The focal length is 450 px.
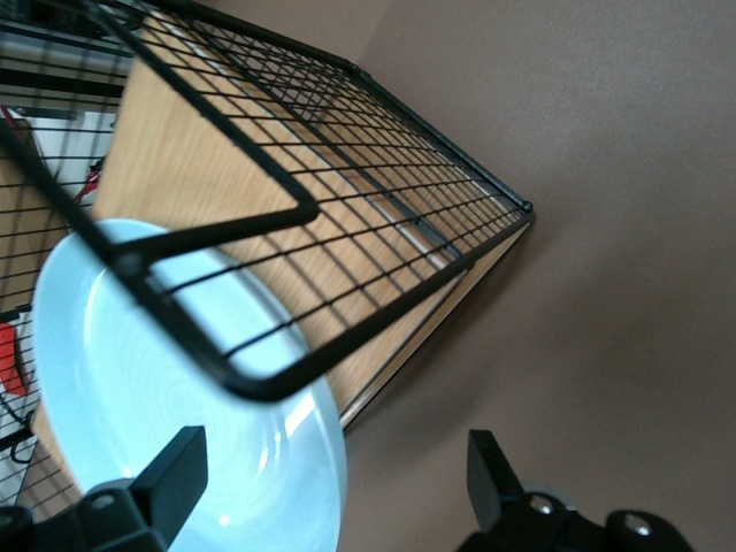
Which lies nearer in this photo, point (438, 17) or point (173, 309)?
point (173, 309)

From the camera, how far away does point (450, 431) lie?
342 millimetres

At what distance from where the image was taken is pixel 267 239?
15.3 centimetres

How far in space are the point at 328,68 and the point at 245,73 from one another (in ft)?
0.391

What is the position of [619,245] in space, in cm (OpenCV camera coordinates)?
(14.5, -1.9, 25.8)

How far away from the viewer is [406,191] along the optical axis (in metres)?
0.172

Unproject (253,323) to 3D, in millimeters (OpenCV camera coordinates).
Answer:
(-43, 17, 163)

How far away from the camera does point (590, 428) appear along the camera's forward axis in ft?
0.954

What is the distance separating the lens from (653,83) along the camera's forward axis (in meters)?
0.233

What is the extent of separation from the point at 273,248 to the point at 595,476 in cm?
27.3

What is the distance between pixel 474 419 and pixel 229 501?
187 millimetres

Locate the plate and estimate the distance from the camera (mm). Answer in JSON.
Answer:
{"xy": [150, 390], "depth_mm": 218}

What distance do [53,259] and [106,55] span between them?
181 mm

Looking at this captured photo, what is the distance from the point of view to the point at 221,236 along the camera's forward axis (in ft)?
0.254

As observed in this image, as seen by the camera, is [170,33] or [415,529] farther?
[415,529]

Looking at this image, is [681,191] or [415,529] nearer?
[681,191]

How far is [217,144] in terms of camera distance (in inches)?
6.57

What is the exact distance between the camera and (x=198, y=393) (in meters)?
0.201
